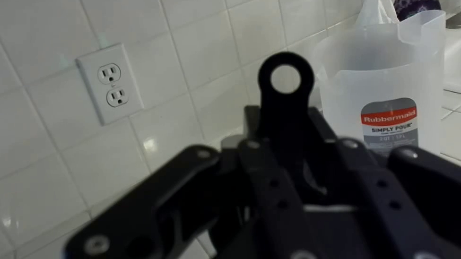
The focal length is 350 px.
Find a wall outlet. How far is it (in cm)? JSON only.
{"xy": [104, 66], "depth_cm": 51.7}
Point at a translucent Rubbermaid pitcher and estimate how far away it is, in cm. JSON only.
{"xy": [378, 61], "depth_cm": 42.6}
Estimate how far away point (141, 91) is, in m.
0.56
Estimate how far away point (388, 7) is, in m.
0.57
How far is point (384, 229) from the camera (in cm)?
7.9
